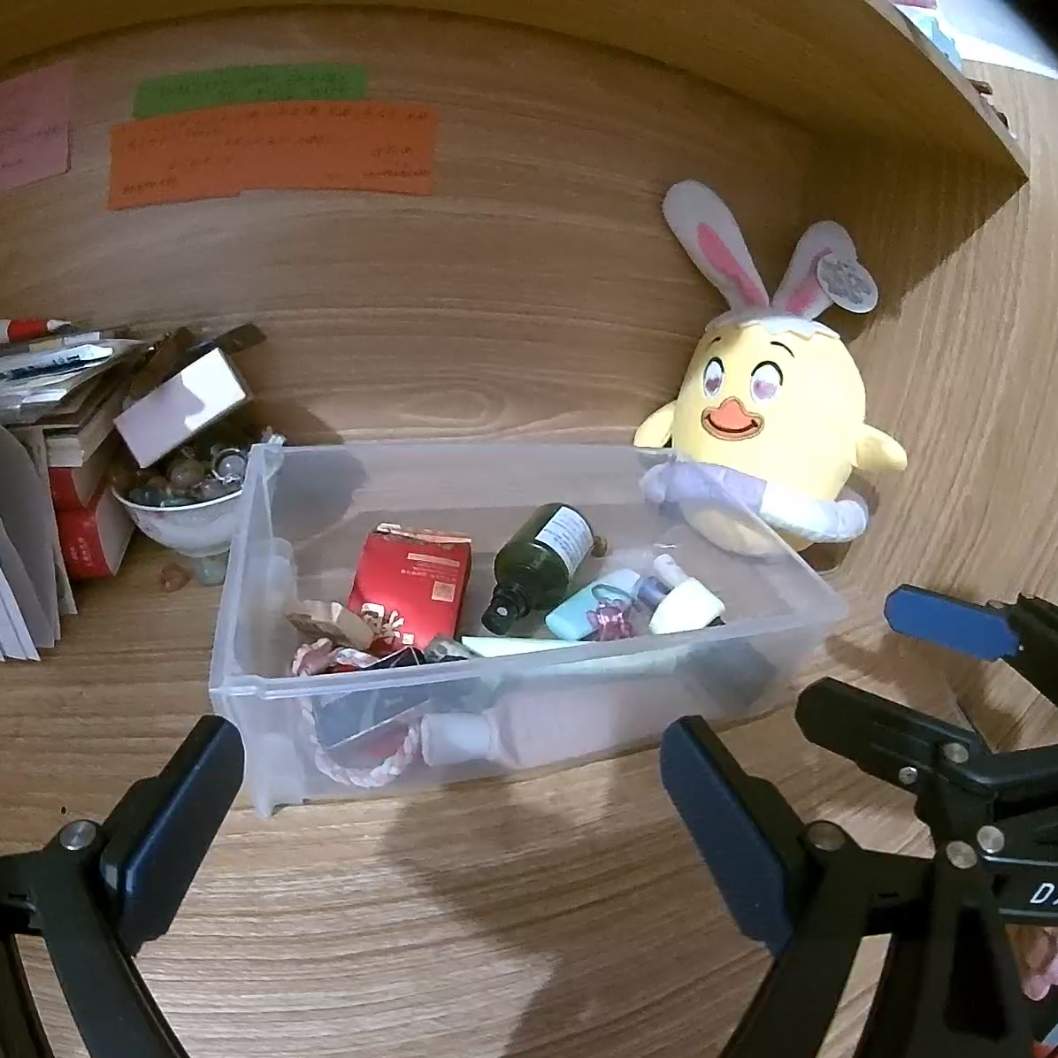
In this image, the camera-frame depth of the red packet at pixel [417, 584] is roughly 26.9 cm.
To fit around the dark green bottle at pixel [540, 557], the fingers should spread 4.2 cm.
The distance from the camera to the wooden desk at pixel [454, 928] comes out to 16.0 cm.
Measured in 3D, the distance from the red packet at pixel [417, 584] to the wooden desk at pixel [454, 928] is 16.2 cm.
